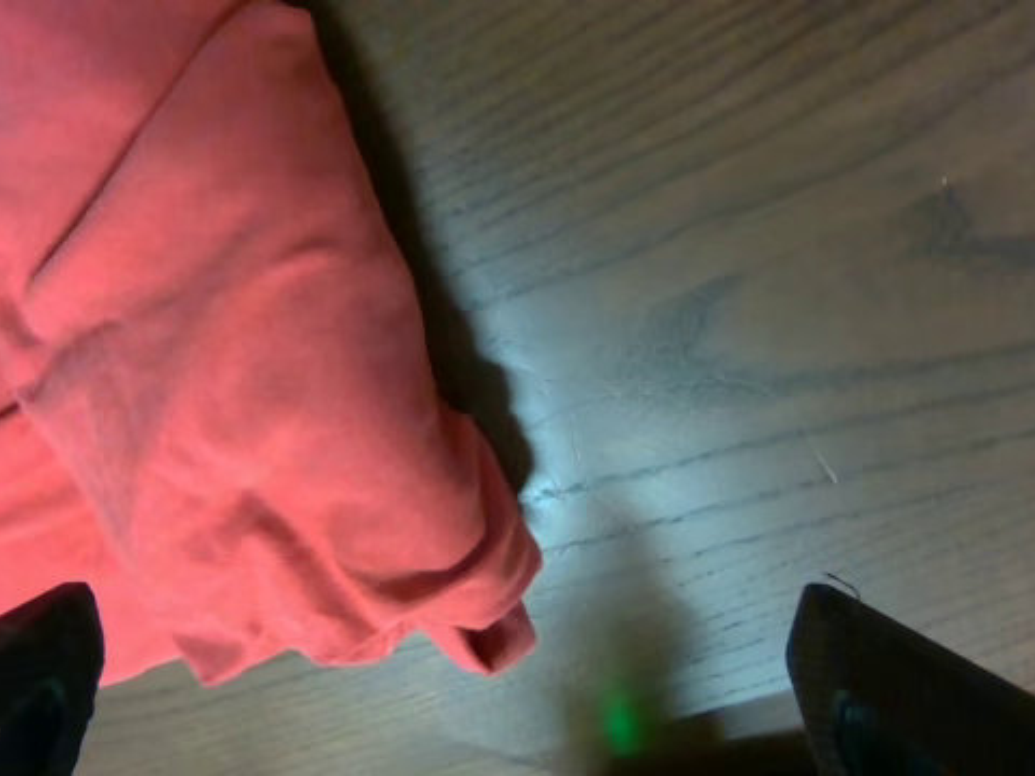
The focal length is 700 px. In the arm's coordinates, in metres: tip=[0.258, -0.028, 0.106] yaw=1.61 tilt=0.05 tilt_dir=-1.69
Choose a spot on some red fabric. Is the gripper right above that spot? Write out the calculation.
Red fabric: pixel (100, 358)
Where the gripper would land: (465, 337)
Gap right in the picture ≈ -0.088 m
Gap up in the picture ≈ 0.006 m (as if seen from straight overhead; perspective puts the point's pixel below the landing spot)
Picture right, in the arm's axes = (cos(yaw), sin(yaw)) = (cos(1.61), sin(1.61)) = (-0.039, 0.999)
Picture up, in the arm's axes = (-sin(yaw), cos(yaw)) = (-0.999, -0.039)
Move = gap right × picture right + gap up × picture up = -0.088 × (-0.039, 0.999) + 0.006 × (-0.999, -0.039) = (-0.003, -0.088) m
Target = tip + move = (0.258, -0.028) + (-0.003, -0.088) = (0.255, -0.116) m
Length of the move = √((-0.003)² + (-0.088)²) = 0.088 m
Lined up (within 0.02 m)? 0.088 ≥ 0.02, so no
